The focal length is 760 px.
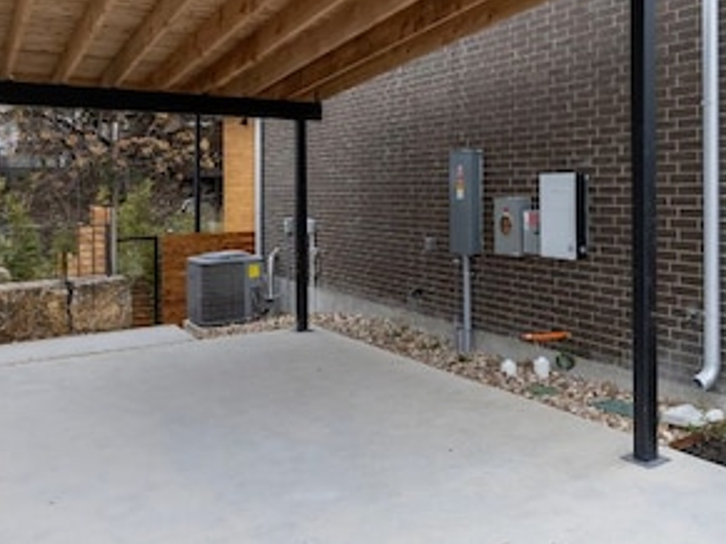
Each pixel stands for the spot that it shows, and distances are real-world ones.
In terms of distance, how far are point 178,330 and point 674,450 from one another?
563 cm

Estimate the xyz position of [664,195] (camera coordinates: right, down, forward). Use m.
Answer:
(2.00, -0.49, 4.77)

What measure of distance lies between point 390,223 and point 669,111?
3.91 m

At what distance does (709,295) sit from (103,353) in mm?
5286

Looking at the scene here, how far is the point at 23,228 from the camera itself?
10.4m

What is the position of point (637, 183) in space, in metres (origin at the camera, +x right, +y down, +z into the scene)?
(1.37, -0.44, 3.63)

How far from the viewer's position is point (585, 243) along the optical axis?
5480 mm

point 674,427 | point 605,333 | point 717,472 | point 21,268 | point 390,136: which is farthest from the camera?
point 21,268

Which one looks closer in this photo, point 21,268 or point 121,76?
point 121,76

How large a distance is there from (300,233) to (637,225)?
4.19 m

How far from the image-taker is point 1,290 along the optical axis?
8.30 meters

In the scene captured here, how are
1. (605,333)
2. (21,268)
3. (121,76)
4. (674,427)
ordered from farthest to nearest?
(21,268), (121,76), (605,333), (674,427)

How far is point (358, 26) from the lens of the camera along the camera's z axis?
5.11 m

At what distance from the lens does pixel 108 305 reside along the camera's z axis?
8.85 meters

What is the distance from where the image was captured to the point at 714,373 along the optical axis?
4.51 m

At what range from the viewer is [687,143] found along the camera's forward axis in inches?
179

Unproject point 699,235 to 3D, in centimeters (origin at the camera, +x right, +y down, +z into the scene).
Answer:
(212, -22, 451)

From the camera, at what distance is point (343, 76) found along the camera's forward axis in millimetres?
6707

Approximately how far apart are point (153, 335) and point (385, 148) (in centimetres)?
296

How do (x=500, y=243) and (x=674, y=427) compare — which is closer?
(x=674, y=427)

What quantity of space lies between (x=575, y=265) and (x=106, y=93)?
4331 mm

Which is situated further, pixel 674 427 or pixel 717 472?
pixel 674 427

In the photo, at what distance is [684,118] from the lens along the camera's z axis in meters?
4.55
